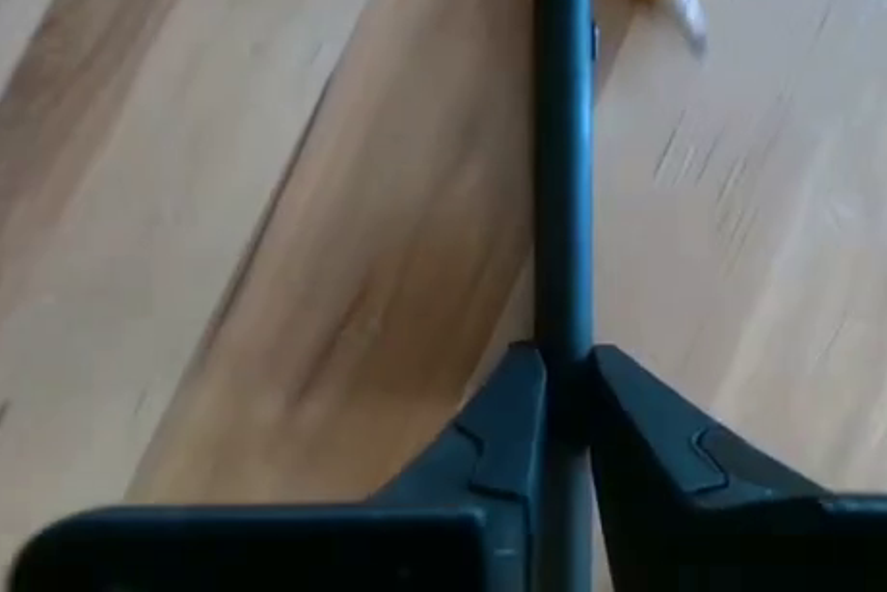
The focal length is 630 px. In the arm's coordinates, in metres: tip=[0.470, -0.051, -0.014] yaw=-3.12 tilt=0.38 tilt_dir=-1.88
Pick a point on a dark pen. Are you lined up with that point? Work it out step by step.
Dark pen: pixel (564, 147)
Where the gripper would land: (566, 370)
Offset right in the picture ≈ -0.004 m
Offset up in the picture ≈ 0.036 m
Picture right, in the arm's axes = (cos(yaw), sin(yaw)) = (cos(-3.12), sin(-3.12)) = (-1.000, -0.022)
Picture up, in the arm's axes = (-sin(yaw), cos(yaw)) = (0.022, -1.000)
Move = offset right × picture right + offset up × picture up = -0.004 × (-1.000, -0.022) + 0.036 × (0.022, -1.000) = (0.005, -0.036) m
New position = tip + move = (0.470, -0.051) + (0.005, -0.036) = (0.475, -0.087) m
Length of the move = √(0.005² + (-0.036)²) = 0.036 m
Lined up (within 0.02 m)? 0.036 ≥ 0.02, so no
